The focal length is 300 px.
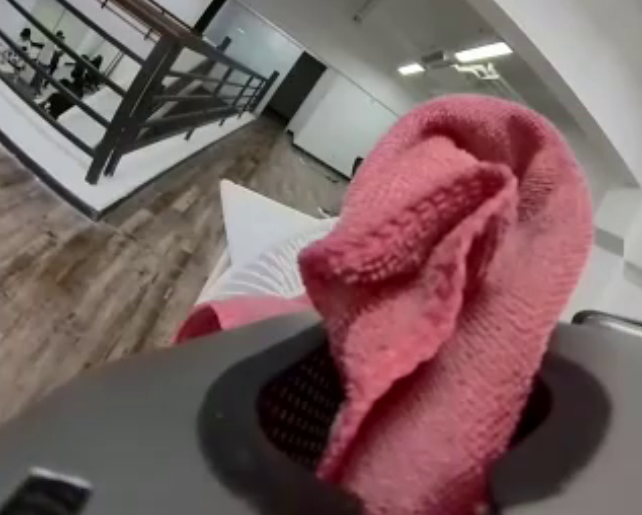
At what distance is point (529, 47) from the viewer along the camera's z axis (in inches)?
47.37

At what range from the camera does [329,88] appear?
585.4 centimetres

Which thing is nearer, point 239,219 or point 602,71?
point 239,219

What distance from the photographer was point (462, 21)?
305.7 cm

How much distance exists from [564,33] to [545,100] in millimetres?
2778

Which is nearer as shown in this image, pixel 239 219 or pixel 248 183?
pixel 239 219

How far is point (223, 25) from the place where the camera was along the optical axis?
5475 millimetres

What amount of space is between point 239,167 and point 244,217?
2.882 m

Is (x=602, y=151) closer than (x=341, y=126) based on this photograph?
Yes

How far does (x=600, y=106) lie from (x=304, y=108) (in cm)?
584.8

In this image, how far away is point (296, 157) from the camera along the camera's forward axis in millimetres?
5621

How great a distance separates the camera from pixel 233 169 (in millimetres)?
3205

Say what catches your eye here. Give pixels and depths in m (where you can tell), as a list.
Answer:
- cloth (456, 268)
- fan (246, 248): 0.650 m

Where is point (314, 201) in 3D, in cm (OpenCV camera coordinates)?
(-8.7, -70.6, 397.3)

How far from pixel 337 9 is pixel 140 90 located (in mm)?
5560

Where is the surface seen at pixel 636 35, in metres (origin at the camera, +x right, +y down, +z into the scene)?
(2.365, -1.468, 1.078)

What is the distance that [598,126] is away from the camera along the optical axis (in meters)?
1.441

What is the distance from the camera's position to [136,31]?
189.09 inches
